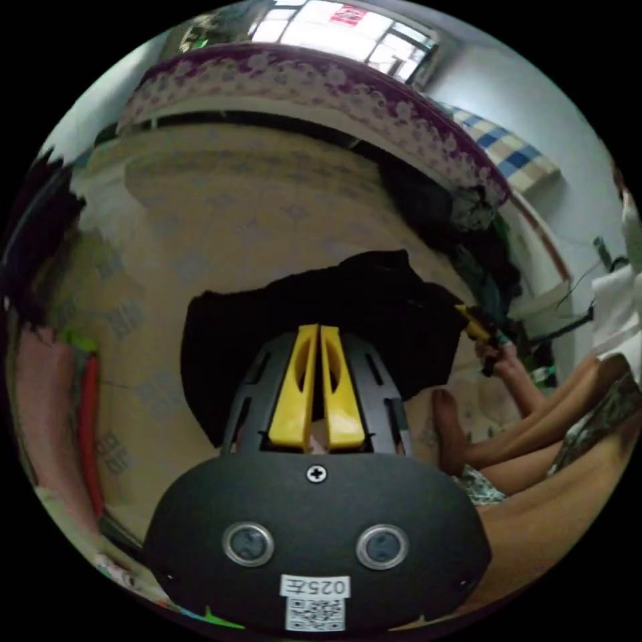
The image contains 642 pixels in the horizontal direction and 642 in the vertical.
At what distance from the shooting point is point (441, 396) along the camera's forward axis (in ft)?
1.387

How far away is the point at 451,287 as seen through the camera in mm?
764

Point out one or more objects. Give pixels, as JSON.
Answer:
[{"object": "black pants", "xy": [334, 294]}, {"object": "red strip", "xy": [89, 428]}, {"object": "yellow patterned mat", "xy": [221, 214]}, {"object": "purple floral valance", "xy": [348, 87]}]

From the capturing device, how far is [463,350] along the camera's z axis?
576 millimetres
